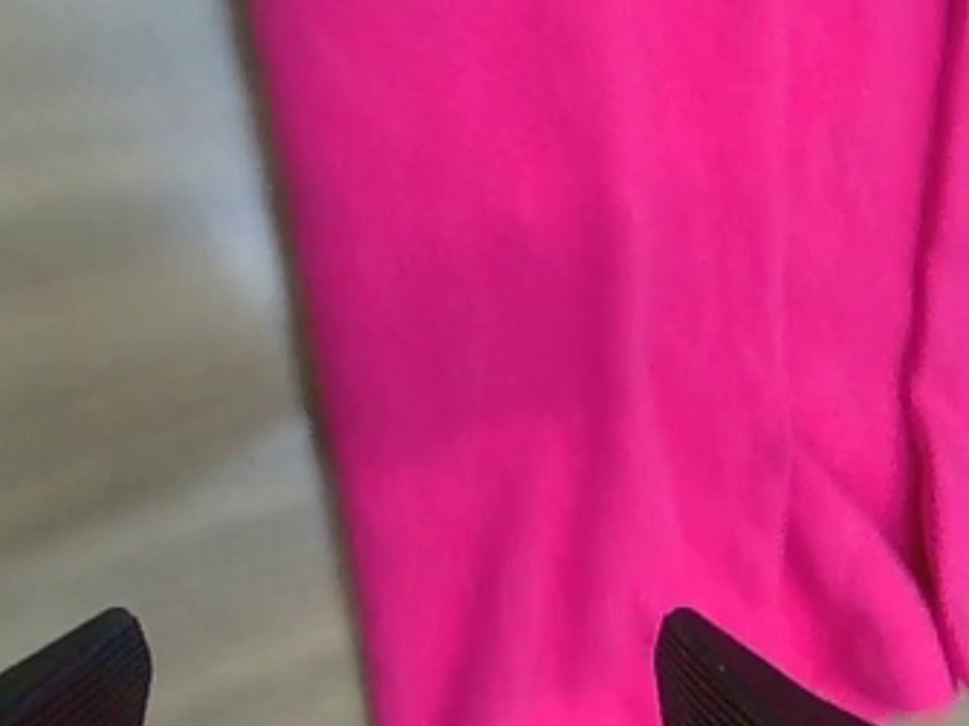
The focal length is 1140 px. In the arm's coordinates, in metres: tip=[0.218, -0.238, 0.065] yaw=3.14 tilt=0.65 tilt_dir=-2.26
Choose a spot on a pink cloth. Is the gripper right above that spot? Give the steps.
Pink cloth: pixel (785, 163)
Going straight down, the gripper lands at: (265, 474)
Offset right in the image: about 0.109 m
Offset up in the image: about 0.046 m
Image right, in the arm's axes = (cos(yaw), sin(yaw)) = (cos(3.14), sin(3.14)) = (-1.000, 0.002)
Image up, in the arm's axes = (-sin(yaw), cos(yaw)) = (-0.002, -1.000)
Move = offset right * image right + offset up * image up = 0.109 * (-1.000, 0.002) + 0.046 * (-0.002, -1.000) = (-0.109, -0.046) m
Goal = tip + move = (0.218, -0.238) + (-0.109, -0.046) = (0.109, -0.284) m
Distance to move = sqrt((-0.109)^2 + (-0.046)^2) = 0.118 m
Lined up (within 0.02 m)? 0.118 >= 0.02, so no
